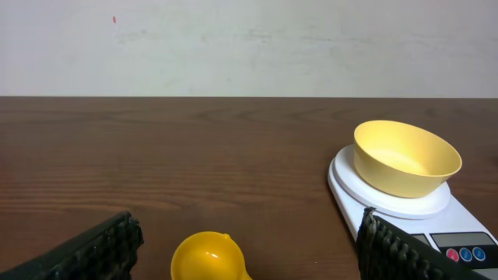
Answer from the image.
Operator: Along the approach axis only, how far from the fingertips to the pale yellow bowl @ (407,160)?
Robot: Around 22.3 cm.
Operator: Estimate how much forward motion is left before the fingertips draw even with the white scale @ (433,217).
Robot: Around 14.7 cm.
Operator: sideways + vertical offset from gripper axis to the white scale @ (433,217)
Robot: Right: 20.7 cm, down: 13.2 cm.
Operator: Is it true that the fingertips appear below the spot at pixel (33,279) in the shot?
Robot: No.
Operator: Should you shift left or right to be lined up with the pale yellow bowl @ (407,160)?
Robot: Right.
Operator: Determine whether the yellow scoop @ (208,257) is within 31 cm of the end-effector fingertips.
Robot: Yes.
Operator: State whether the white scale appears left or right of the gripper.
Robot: Right.
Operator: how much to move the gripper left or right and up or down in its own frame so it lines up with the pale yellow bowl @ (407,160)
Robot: Right: 21.2 cm, down: 10.2 cm.
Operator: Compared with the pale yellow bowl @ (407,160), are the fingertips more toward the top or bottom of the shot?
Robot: Bottom.
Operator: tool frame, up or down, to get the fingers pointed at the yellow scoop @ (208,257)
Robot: Down.
